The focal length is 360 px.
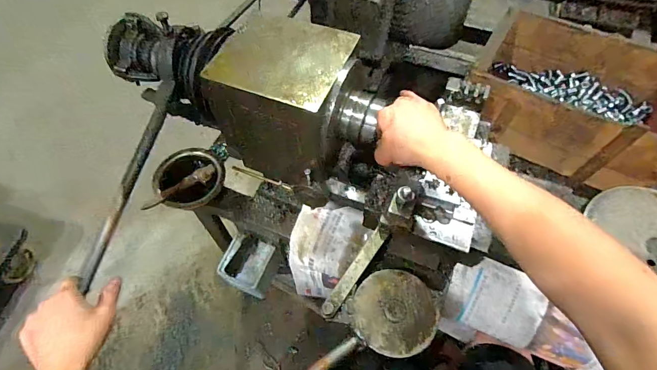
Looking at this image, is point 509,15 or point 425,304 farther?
point 509,15

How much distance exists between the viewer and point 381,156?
44.7cm

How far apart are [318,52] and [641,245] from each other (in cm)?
51.1

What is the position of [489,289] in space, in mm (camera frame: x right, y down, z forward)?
(258, 169, 587)

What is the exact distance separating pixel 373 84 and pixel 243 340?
1014 millimetres

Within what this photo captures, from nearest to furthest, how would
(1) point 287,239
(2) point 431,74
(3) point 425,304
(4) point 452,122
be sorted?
(3) point 425,304 < (4) point 452,122 < (1) point 287,239 < (2) point 431,74

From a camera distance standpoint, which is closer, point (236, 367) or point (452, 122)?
point (452, 122)

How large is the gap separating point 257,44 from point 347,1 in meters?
0.23

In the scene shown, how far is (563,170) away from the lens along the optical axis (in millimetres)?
709

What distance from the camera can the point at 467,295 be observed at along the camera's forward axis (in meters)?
0.59

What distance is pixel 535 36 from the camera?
773mm

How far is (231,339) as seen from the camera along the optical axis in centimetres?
127.0

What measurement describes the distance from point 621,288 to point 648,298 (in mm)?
14

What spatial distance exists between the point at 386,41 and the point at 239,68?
0.32 meters

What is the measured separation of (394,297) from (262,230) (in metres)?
0.34

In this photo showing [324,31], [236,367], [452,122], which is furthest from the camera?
[236,367]

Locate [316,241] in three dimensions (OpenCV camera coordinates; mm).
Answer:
(-24, 103, 651)

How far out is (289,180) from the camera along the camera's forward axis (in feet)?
1.94

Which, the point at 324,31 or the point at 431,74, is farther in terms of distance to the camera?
the point at 431,74

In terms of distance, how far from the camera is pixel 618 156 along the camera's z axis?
2.062ft

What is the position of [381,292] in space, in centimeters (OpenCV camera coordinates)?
(6.5, 13.3, 44.4)

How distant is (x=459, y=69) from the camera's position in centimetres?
91.2

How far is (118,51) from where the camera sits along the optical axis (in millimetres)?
566
